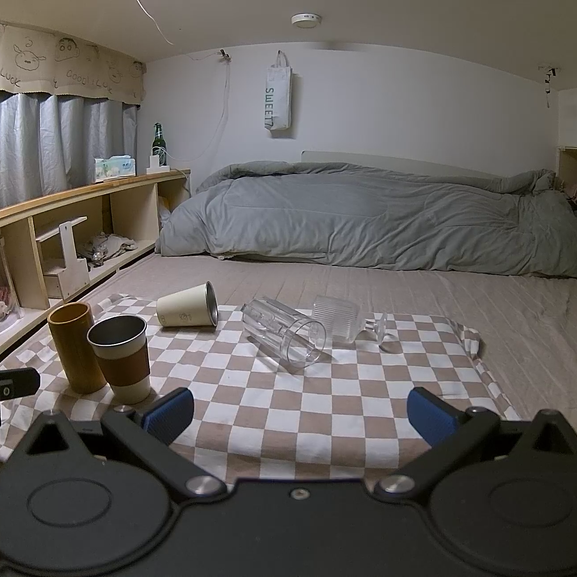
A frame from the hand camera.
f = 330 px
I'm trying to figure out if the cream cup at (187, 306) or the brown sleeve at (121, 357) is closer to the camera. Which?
The brown sleeve

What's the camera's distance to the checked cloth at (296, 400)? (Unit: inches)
17.1 inches

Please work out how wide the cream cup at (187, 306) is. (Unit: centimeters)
7.0 centimeters

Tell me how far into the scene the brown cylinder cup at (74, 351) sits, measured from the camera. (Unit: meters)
0.383 meters

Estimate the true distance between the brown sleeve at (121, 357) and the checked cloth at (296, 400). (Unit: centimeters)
23.7 centimeters

